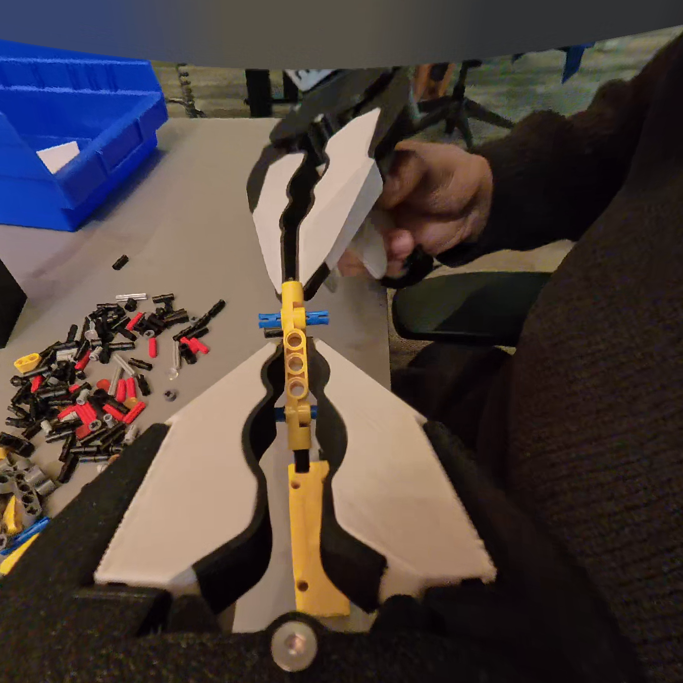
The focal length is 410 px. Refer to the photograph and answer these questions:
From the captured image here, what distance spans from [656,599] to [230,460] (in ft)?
0.505

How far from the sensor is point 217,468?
7.8 centimetres

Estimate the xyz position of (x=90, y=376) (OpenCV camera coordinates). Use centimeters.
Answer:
(-16.7, 2.3, 25.1)

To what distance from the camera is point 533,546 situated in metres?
0.069

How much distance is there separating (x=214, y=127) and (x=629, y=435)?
0.542 meters

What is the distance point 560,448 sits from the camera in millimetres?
195

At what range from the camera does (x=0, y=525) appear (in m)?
0.173

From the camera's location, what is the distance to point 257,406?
0.098 m

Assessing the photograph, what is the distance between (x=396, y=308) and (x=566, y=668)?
365 millimetres

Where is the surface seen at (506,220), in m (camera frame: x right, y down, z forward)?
(0.109, -0.080, 0.302)

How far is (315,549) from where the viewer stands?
18.1cm

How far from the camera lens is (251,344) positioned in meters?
0.278

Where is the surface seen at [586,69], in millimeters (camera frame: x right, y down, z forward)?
(1483, -1660, 2915)

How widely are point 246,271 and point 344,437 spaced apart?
0.871 feet

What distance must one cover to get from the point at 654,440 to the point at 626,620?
0.211 feet

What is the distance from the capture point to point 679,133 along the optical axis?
198 millimetres

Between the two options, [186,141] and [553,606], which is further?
[186,141]

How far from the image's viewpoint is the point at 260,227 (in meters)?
0.189

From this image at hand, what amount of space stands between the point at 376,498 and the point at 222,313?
0.814ft
